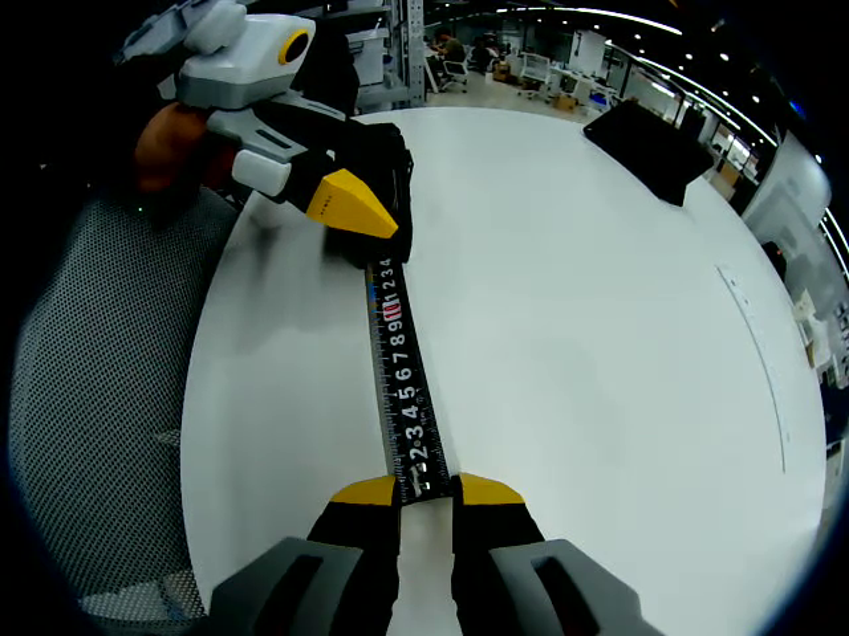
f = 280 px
| the tape measure span across | 23mm |
